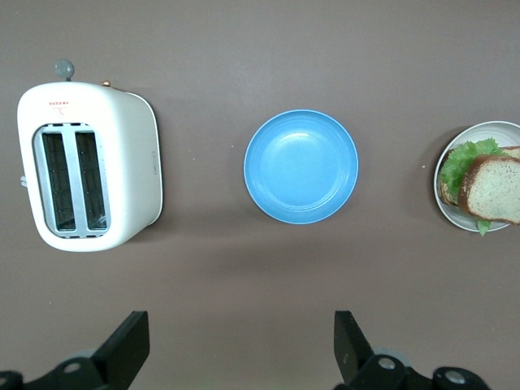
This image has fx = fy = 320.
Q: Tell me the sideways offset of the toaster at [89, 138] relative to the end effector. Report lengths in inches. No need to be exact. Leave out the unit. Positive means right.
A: -9
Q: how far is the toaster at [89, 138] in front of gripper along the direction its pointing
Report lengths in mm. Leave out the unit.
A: 268
